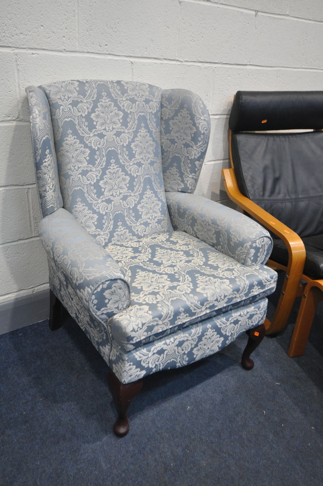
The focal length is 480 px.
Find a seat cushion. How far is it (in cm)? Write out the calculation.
Pixel: (179, 284)
Edges: (109, 321), (274, 272)
Apparent span = √((274 − 109)² + (321 − 272)²) = 172 px
Physical span ≈ 55.6 cm
Distance from the camera = focal length × physical span / apparent span = 480 × 55.6 / 172 = 155.2 cm
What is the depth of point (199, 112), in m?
1.799
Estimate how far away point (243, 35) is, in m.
2.071
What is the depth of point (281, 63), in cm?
225.2
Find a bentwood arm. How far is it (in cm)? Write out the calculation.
Pixel: (289, 241)
Edges: (232, 168), (286, 322)
Apparent span = √((286 − 232)² + (322 − 168)²) = 163 px
Physical span ≈ 62.4 cm
Distance from the camera = focal length × physical span / apparent span = 480 × 62.4 / 163 = 183.8 cm
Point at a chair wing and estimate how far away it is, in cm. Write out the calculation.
Pixel: (44, 151)
Edges: (34, 87), (51, 212)
Apparent span = √((51 − 34)² + (212 − 87)²) = 126 px
Physical span ≈ 41.5 cm
Distance from the camera = focal length × physical span / apparent span = 480 × 41.5 / 126 = 158.1 cm
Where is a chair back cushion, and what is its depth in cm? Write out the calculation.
Pixel: (110, 156)
Edges: (91, 80), (132, 239)
Apparent span = √((132 − 91)² + (239 − 80)²) = 164 px
Physical span ≈ 60.9 cm
Distance from the camera = focal length × physical span / apparent span = 480 × 60.9 / 164 = 178.2 cm
